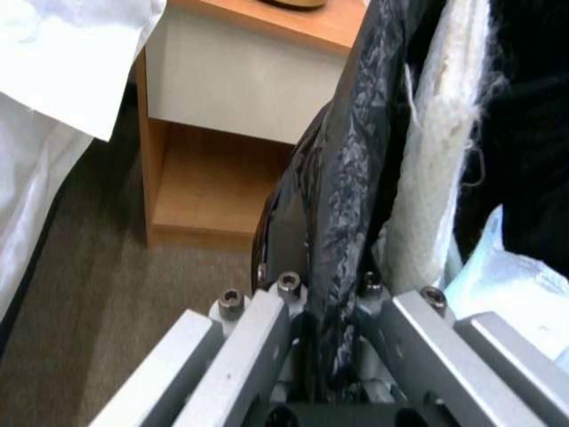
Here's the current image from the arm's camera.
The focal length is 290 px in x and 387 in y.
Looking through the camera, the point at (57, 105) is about 19.3 centimeters away.
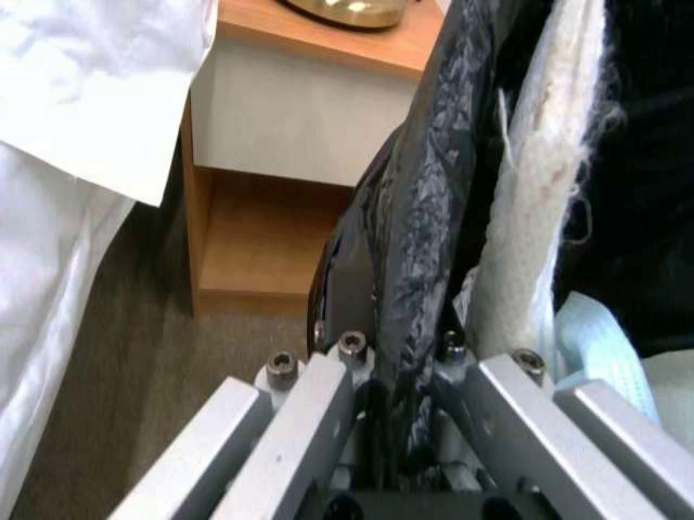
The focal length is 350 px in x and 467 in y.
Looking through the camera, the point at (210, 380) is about 63.5 centimeters away.
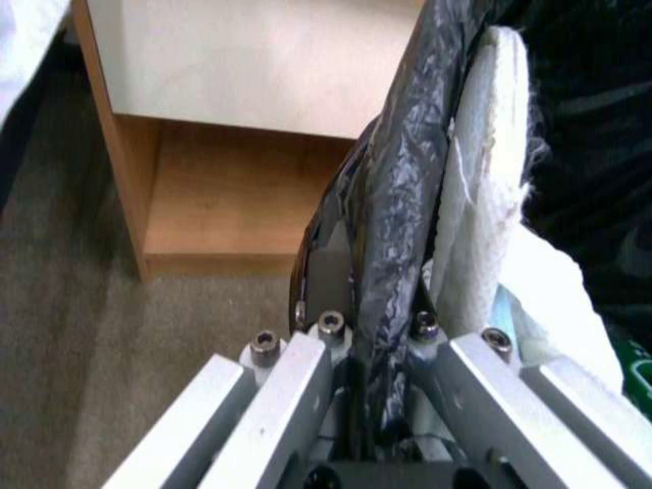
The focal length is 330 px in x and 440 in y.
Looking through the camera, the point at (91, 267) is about 56.6 centimeters away.
